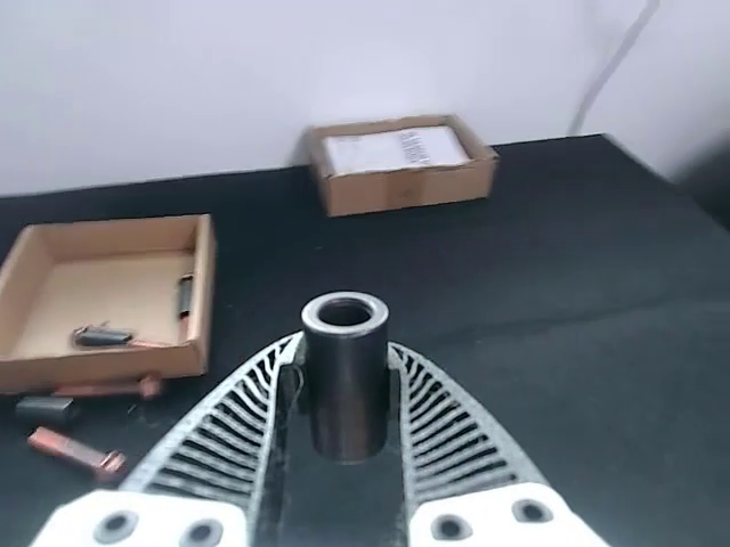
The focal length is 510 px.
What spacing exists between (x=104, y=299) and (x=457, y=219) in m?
0.342

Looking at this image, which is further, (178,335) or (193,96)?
(193,96)

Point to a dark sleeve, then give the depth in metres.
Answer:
(343, 392), 0.119 metres

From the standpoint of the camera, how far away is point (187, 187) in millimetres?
574

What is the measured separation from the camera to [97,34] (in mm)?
487

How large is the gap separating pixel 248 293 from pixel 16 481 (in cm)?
20.7

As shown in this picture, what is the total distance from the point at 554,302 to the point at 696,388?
0.400ft

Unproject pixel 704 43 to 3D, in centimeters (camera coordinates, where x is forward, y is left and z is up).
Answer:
(66.4, -42.3, 29.8)

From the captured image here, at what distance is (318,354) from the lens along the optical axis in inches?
4.58

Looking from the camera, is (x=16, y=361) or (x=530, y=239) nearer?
(x=16, y=361)

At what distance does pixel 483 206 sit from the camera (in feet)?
1.831

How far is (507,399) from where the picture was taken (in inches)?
14.86

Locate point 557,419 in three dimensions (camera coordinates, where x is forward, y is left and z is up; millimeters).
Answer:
(366, -127, -104)

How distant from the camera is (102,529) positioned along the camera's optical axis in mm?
71

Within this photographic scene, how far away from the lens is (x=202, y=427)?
97mm

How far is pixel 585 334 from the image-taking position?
1.400ft

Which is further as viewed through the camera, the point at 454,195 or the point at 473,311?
the point at 454,195

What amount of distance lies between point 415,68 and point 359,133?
97mm
